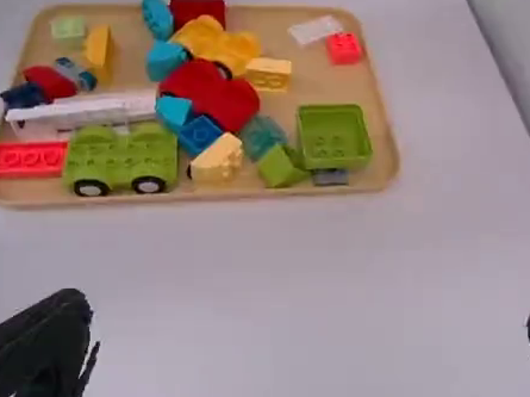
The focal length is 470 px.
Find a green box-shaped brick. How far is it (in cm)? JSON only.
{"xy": [335, 137], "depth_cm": 44.2}
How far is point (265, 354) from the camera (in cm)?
35.4
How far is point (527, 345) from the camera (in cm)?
38.5
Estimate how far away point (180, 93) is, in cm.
45.7
